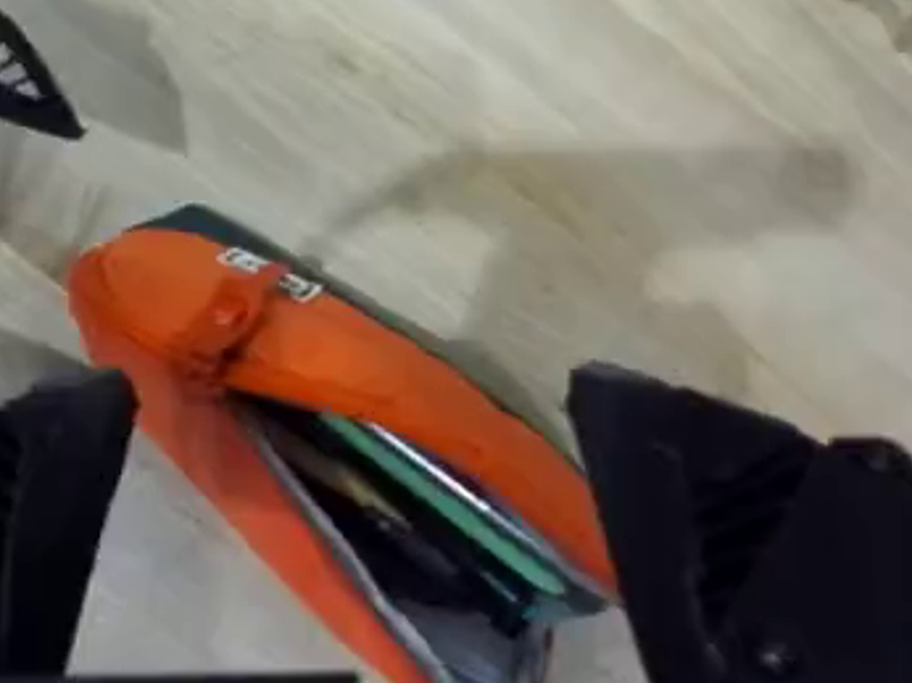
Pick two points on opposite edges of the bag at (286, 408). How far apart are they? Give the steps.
Actual size ~ 22.1 cm
Edge pixels: (92, 248), (551, 628)
Size in pixels = sqrt((551 - 92)**2 + (628 - 248)**2) = 596 px
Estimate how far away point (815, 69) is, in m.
0.370
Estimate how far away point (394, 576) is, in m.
0.361
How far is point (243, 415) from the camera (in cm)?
30.9
